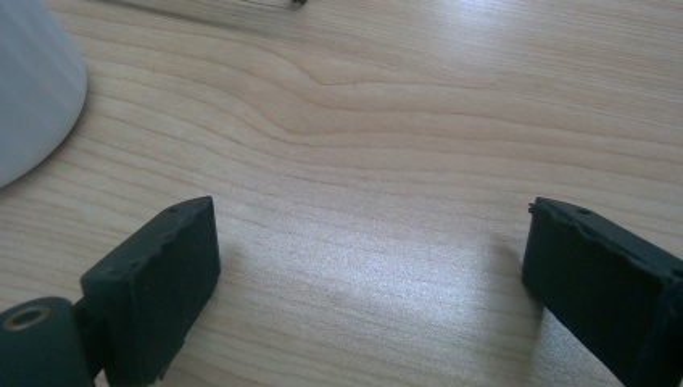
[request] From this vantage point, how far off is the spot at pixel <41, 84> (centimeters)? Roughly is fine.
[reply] 10
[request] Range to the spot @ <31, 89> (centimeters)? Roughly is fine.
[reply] 10
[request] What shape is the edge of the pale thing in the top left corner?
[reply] Its visible edge is smoothly curved.
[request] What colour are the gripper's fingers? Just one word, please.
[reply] Black
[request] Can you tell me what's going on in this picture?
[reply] Two gripper fingers reach in from the lower left and right over a wood-grain surface, with nothing between them. Part of a pale, rounded object shows in the upper left corner, and the edge of something clear-looking is just visible at the top. Light is reflecting softly off the surface.
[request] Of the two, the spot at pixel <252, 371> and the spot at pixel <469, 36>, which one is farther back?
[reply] spot at pixel <469, 36>
